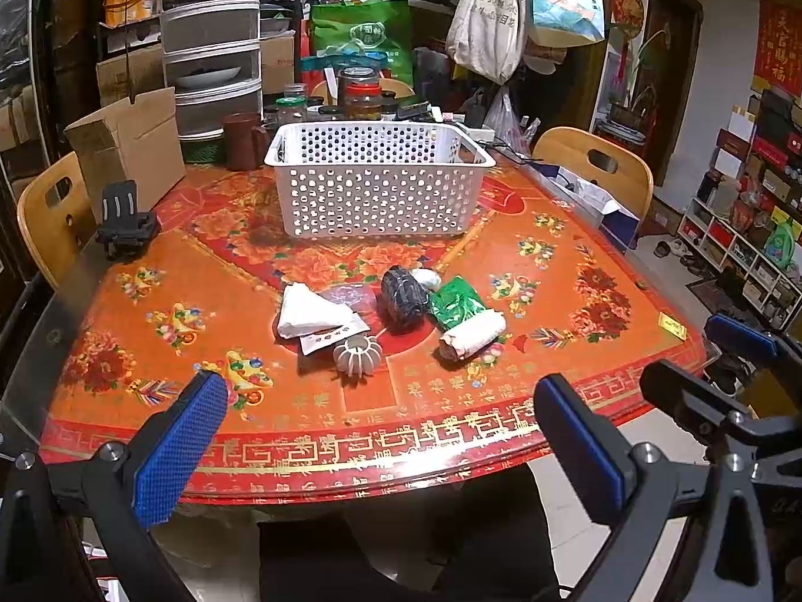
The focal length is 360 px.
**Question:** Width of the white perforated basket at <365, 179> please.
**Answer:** 27 centimeters

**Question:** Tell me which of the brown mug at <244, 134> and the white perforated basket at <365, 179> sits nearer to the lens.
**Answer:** the white perforated basket

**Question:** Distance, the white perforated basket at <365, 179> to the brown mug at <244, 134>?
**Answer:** 39 centimeters

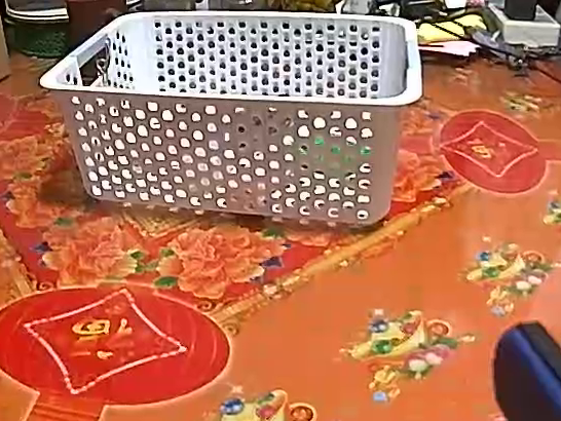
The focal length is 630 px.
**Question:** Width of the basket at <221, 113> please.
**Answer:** 28 centimeters

